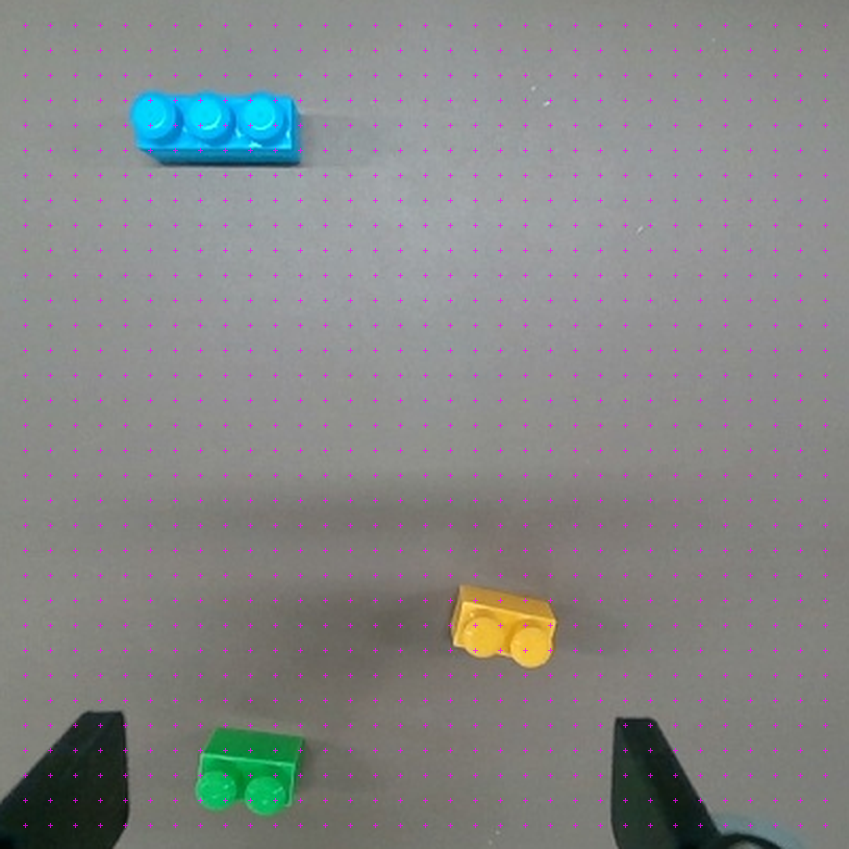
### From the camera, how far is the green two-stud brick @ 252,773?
About 21.0 inches

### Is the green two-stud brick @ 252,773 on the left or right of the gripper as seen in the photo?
Left

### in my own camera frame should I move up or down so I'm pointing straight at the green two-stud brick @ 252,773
Down

